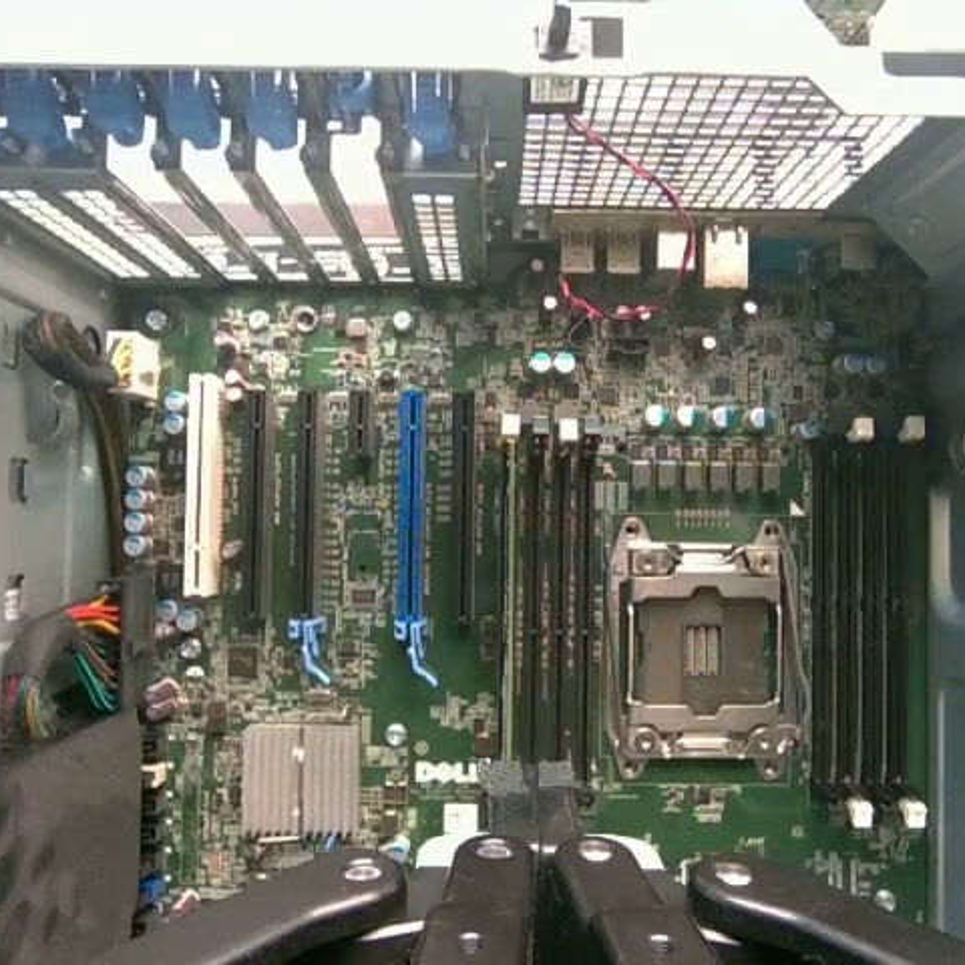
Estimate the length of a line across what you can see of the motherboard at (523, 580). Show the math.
Real size ~ 30.8 cm
Edge pixels: (155, 580), (923, 580)
Size in the image = 923 - 155 = 768 px
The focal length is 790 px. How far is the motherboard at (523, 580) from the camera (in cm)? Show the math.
Depth = focal length * real size / size in the image = 790 * 30.8 / 768 = 31.7 cm
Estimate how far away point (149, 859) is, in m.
0.305
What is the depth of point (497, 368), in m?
0.322
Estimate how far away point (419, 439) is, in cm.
31.3
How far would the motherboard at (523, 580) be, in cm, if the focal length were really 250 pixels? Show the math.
Depth = focal length * real size / size in the image = 250 * 30.8 / 768 = 10.0 cm
